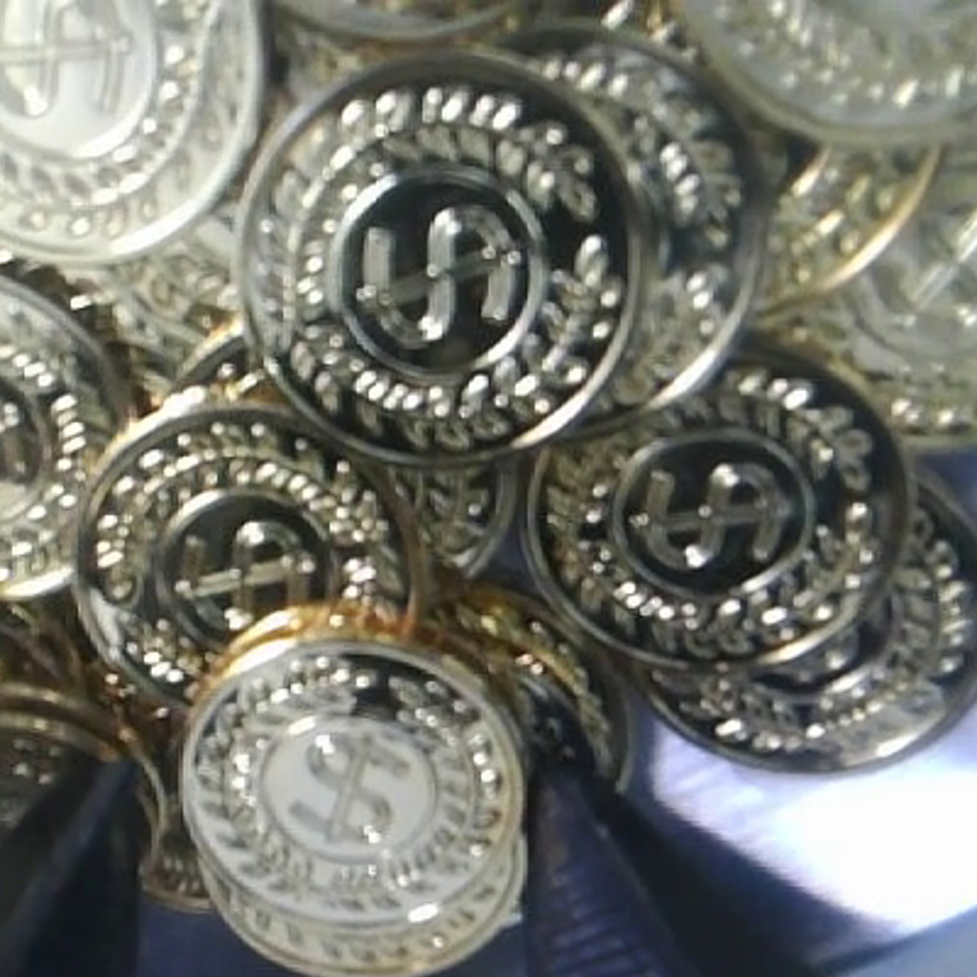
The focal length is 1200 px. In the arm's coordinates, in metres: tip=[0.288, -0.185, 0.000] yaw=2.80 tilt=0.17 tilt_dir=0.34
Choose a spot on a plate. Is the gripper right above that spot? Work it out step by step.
Plate: pixel (851, 865)
Going straight down, the gripper lands at: (349, 850)
Error right in the image ≈ 0.049 m
Error up in the image ≈ -0.002 m
Image right, in the arm's axes = (cos(yaw), sin(yaw)) = (cos(2.80), sin(2.80)) = (-0.942, 0.335)
Image up, in the arm's axes = (-sin(yaw), cos(yaw)) = (-0.335, -0.942)
Move = error right × image right + error up × image up = 0.049 × (-0.942, 0.335) + (-0.002) × (-0.335, -0.942) = (-0.045, 0.018) m
New position = tip + move = (0.288, -0.185) + (-0.045, 0.018) = (0.243, -0.167) m
Length of the move = √((-0.045)² + 0.018²) = 0.048 m
Lined up (within 0.02 m)? 0.048 ≥ 0.02, so no
